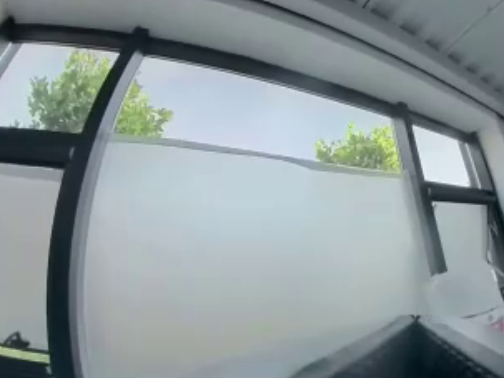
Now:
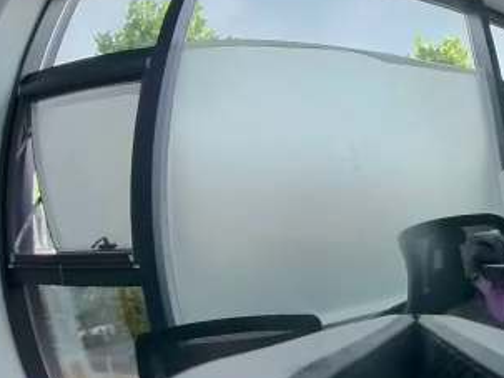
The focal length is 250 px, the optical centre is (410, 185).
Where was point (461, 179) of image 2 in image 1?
[383, 287]
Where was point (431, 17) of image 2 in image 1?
[358, 120]
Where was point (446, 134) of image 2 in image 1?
[371, 238]
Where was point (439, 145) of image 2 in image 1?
[365, 251]
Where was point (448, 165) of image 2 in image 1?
[374, 270]
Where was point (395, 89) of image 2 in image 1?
[320, 196]
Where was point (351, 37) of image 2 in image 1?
[279, 142]
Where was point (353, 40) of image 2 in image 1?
[281, 145]
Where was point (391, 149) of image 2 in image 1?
[316, 258]
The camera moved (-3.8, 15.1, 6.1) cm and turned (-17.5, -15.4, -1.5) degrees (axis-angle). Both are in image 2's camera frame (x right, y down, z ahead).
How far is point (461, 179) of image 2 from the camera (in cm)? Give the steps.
Same point in image 1: (383, 287)
Lens distortion: small
Corrected for the turn = (383, 287) rotated by (17.5, 15.4, 1.5) degrees = (449, 206)
Disparity in y = 206 - 179 = 27 px
Pixels from centre = 206 - 185 = 21 px
Depth = (focal length * move down - pixels from centre * move ahead) / disparity = (250 * 15.1 - 21 * 6.1) / 27 = (3775 - 128.1) / 27 = 3646.9 / 27 = 135.1 cm
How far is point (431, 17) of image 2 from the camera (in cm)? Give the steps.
Same point in image 1: (358, 120)
Lens distortion: too large to triangulate
Depth ≈ 147.0 cm
